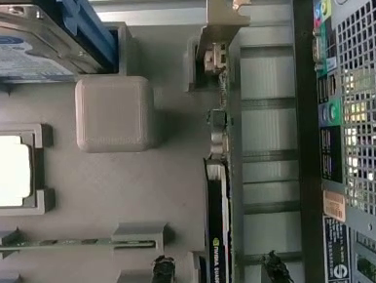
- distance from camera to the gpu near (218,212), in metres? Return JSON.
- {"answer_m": 0.211}
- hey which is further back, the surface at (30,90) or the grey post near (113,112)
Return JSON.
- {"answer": "surface at (30,90)"}
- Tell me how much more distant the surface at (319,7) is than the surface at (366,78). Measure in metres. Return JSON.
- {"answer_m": 0.061}
